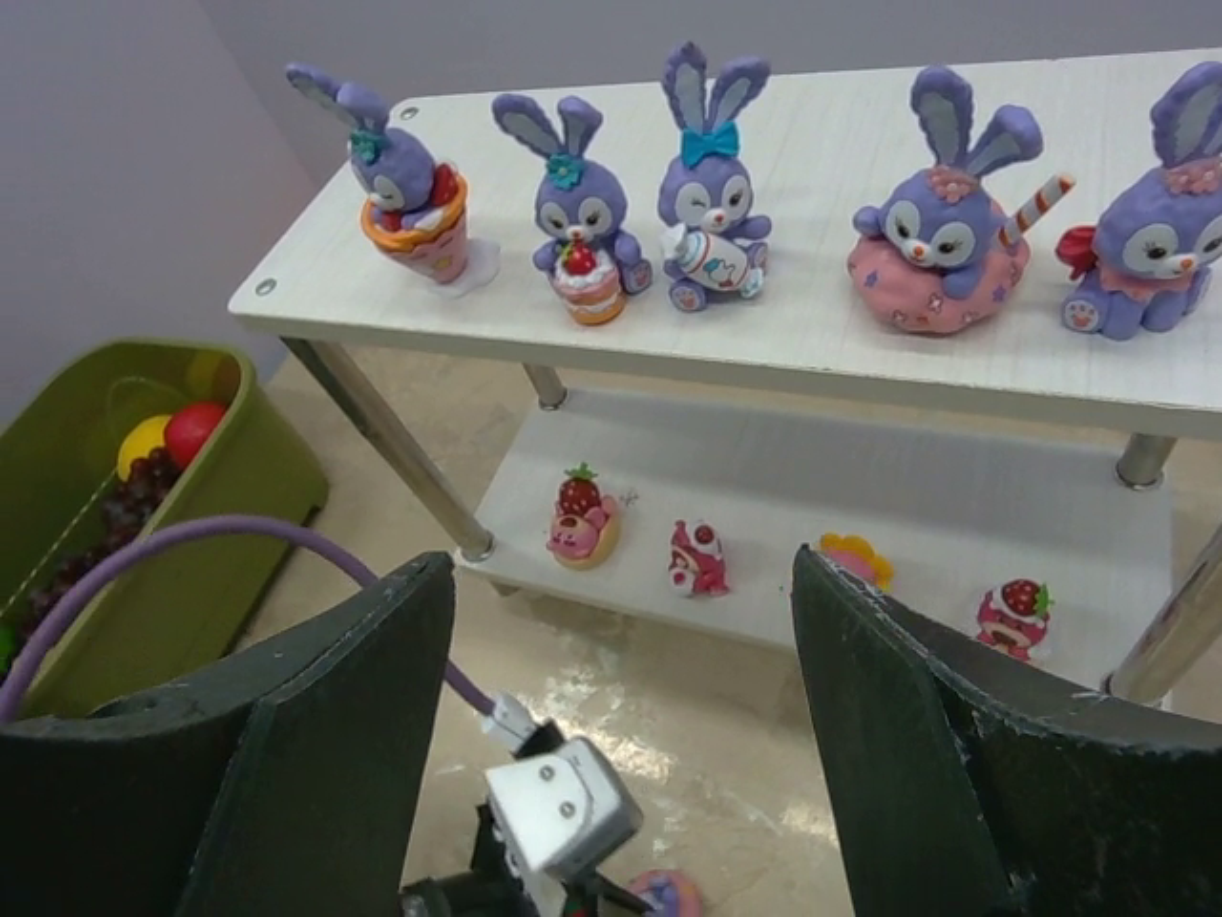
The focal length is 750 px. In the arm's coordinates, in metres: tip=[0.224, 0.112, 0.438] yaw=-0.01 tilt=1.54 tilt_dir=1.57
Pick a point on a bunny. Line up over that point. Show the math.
Bunny: pixel (1148, 256)
Going straight down, the gripper lands at: (805, 896)
Gap right in the image ≈ 0.146 m
Gap up in the image ≈ 0.102 m
Image right, in the arm's axes = (cos(yaw), sin(yaw)) = (cos(-0.01), sin(-0.01)) = (1.000, -0.010)
Image up, in the arm's axes = (-sin(yaw), cos(yaw)) = (0.010, 1.000)
Move = gap right * image right + gap up * image up = 0.146 * (1.000, -0.010) + 0.102 * (0.010, 1.000) = (0.147, 0.101) m
Goal = tip + move = (0.224, 0.112) + (0.147, 0.101) = (0.371, 0.213) m
Distance to move = sqrt(0.147^2 + 0.101^2) = 0.178 m
Lined up before moving (within 0.02 m)? 0.178 >= 0.02, so no
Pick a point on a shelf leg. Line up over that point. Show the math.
Shelf leg: pixel (329, 362)
Going straight down, the gripper lands at: (805, 896)
Gap right in the image ≈ -0.213 m
Gap up in the image ≈ 0.239 m
Image right, in the arm's axes = (cos(yaw), sin(yaw)) = (cos(-0.01), sin(-0.01)) = (1.000, -0.010)
Image up, in the arm's axes = (-sin(yaw), cos(yaw)) = (0.010, 1.000)
Move = gap right * image right + gap up * image up = -0.213 * (1.000, -0.010) + 0.239 * (0.010, 1.000) = (-0.211, 0.241) m
Goal = tip + move = (0.224, 0.112) + (-0.211, 0.241) = (0.013, 0.353) m
Distance to move = sqrt((-0.211)^2 + 0.241^2) = 0.320 m
Lined up before moving (within 0.02 m)? 0.320 >= 0.02, so no
